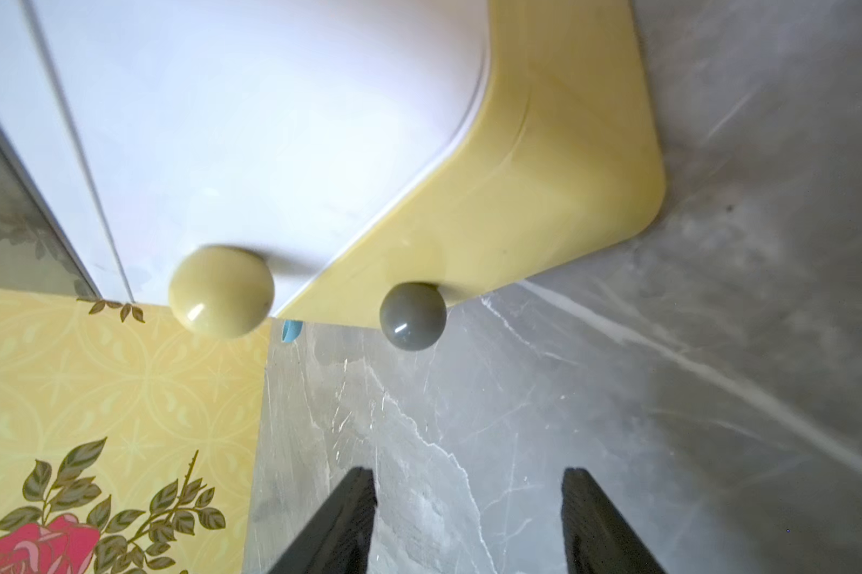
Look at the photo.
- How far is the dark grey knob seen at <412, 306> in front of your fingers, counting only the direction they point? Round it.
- 7 centimetres
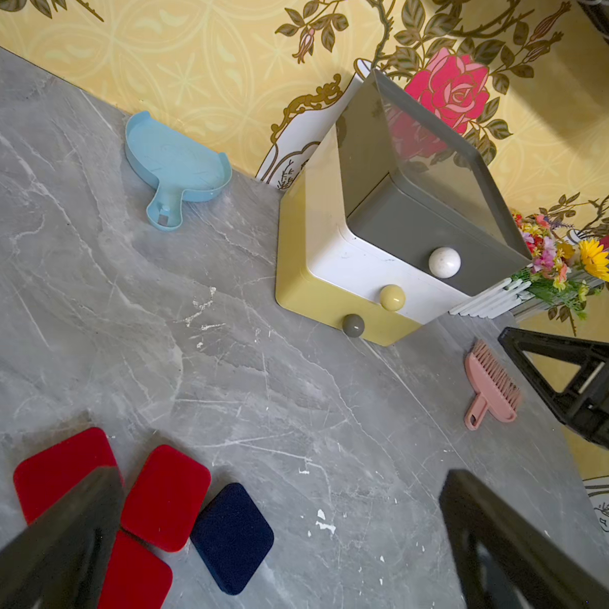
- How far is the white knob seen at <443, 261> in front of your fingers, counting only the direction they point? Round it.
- 25 centimetres
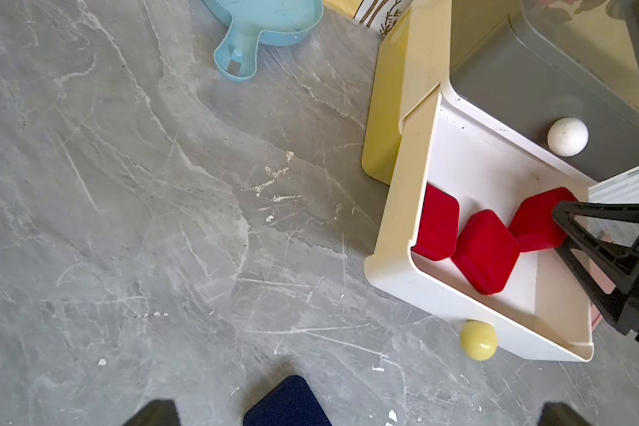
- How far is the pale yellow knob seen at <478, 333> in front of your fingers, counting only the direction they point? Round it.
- 16 centimetres
